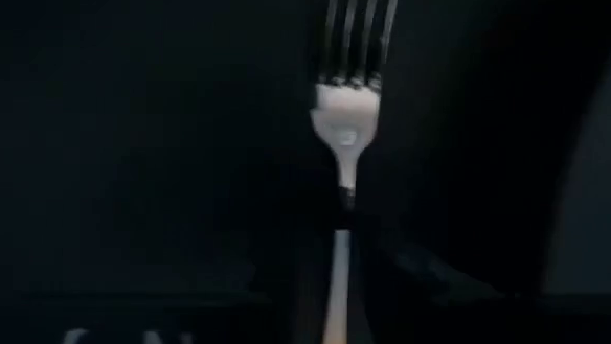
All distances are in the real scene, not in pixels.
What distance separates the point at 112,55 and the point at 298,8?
58mm

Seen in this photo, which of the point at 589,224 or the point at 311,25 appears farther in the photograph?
the point at 589,224

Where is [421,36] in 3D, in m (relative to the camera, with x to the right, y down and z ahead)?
(0.036, -0.043, 0.106)

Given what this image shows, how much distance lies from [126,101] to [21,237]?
6.0 centimetres

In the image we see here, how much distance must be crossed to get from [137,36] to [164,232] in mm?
63

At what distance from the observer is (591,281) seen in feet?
0.461

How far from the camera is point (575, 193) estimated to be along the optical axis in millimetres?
129

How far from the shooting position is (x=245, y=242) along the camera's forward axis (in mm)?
115

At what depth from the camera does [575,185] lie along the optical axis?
12.8 centimetres

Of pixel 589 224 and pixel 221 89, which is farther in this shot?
pixel 589 224

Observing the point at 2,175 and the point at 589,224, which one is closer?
the point at 2,175

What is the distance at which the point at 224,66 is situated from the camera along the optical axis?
10.3cm

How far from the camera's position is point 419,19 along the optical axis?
10.5 centimetres

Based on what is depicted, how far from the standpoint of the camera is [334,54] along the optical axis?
10.6cm

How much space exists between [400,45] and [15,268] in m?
0.148

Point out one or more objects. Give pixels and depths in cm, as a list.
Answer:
- fork (352, 95): 10.8 cm

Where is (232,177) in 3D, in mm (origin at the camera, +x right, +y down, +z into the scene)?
(-24, 2, 111)

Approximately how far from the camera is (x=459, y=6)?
106 mm
